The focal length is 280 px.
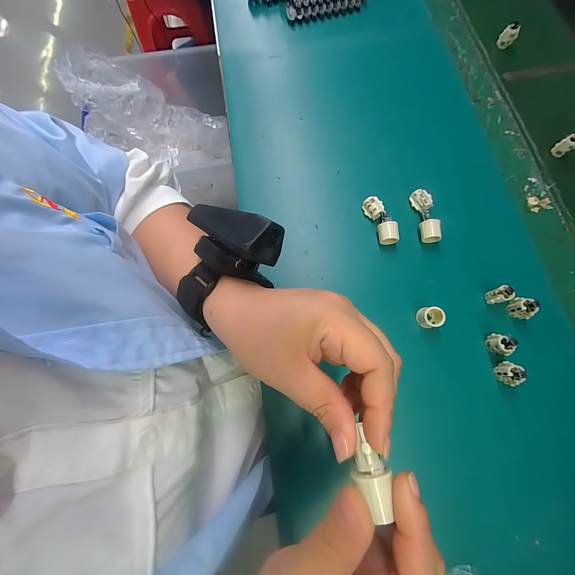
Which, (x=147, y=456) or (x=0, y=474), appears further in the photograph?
(x=147, y=456)

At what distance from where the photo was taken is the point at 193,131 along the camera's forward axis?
2.603 feet

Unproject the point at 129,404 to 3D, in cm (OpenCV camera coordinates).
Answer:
(-8.3, 6.1, 14.6)

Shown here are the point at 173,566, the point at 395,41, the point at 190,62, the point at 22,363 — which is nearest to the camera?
the point at 22,363

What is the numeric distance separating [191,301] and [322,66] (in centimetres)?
37.8

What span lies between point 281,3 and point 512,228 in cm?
44.9

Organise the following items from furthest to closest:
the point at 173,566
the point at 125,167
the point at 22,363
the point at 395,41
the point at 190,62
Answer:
the point at 190,62, the point at 395,41, the point at 125,167, the point at 173,566, the point at 22,363

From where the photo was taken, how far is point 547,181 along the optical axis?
31.6cm

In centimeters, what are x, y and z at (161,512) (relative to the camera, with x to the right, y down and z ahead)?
(-6.8, 12.1, 14.9)

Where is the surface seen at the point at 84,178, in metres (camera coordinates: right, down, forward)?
(-0.151, -0.082, 0.207)

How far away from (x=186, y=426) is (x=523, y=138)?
0.46 meters

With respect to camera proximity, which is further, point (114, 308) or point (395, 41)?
point (395, 41)

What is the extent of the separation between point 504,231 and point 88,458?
396 millimetres

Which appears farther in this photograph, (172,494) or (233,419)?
(233,419)

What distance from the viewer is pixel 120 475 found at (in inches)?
5.54

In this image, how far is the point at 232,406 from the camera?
25.7 cm

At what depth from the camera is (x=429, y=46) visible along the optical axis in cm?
35.6

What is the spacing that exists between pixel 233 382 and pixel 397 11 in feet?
1.72

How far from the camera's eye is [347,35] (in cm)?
39.0

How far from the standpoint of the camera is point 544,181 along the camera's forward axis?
1.035 ft

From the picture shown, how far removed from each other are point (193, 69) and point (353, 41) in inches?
30.38

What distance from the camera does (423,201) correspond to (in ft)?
0.98

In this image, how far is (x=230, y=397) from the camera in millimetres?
260
